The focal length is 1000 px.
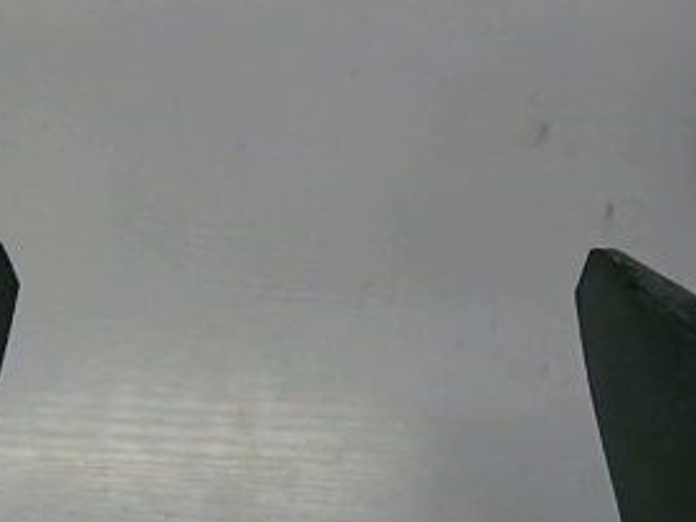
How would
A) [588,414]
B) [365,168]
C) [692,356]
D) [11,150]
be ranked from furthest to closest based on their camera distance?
[11,150] → [365,168] → [588,414] → [692,356]

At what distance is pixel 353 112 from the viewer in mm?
364

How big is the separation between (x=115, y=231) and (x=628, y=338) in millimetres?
276

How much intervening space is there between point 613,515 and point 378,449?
7.6cm

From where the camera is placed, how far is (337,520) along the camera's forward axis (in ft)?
1.090

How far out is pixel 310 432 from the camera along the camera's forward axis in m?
0.341

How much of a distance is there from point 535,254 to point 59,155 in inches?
7.33

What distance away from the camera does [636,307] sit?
0.124 meters

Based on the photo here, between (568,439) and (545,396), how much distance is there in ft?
0.049

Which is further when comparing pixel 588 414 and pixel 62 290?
pixel 62 290

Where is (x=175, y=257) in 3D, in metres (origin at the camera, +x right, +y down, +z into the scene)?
(-0.063, -0.002, 0.365)

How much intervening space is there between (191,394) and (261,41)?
0.135m

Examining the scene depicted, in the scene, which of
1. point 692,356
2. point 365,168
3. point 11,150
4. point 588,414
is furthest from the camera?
point 11,150

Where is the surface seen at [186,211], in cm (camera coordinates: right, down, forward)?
(-6.0, -1.9, 36.8)

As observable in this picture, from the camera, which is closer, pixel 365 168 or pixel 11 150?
pixel 365 168

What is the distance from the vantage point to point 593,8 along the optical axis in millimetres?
354

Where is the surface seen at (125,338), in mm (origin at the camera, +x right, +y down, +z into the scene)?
(-80, 27, 362)

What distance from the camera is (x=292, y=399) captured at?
0.345 metres

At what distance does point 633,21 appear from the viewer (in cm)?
35.0

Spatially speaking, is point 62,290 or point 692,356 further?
point 62,290

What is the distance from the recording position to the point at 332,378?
0.343 meters

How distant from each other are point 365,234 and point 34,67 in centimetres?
15.8

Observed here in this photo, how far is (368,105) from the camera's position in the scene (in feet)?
1.193
